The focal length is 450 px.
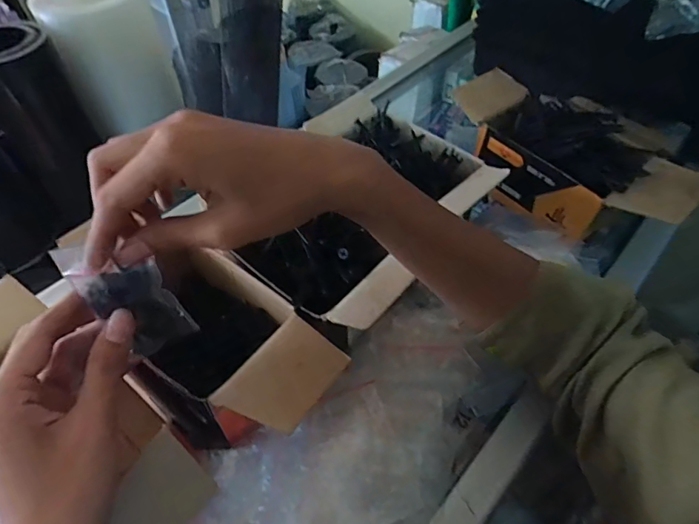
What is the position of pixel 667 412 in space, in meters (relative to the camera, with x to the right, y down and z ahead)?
(0.161, 0.076, 0.227)

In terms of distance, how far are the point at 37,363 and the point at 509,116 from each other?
434 mm

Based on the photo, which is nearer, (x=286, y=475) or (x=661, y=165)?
(x=286, y=475)

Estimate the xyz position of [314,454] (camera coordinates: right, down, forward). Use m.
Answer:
(-0.023, 0.127, 0.295)

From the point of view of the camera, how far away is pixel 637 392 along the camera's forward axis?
0.793ft

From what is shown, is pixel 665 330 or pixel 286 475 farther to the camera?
pixel 665 330

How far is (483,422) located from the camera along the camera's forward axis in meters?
0.33

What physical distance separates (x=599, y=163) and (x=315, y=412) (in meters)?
0.31

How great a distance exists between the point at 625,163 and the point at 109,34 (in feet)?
3.58

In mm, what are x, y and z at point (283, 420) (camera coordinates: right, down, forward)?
(-36, 87, 246)

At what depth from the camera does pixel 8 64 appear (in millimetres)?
840

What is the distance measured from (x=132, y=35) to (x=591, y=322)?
114.5cm

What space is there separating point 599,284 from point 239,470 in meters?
0.25

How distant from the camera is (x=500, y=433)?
0.35 m

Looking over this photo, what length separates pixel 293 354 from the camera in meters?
0.27

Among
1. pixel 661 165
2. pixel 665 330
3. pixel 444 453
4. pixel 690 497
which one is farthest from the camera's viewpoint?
pixel 665 330

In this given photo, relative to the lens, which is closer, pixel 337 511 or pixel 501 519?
pixel 337 511

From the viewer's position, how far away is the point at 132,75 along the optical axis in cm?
107.1

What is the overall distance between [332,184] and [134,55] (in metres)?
1.08

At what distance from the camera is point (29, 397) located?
0.20 m

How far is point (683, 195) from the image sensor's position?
368mm

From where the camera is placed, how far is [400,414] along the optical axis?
31.4 centimetres

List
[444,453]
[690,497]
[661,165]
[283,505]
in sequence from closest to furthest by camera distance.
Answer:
[690,497]
[283,505]
[444,453]
[661,165]
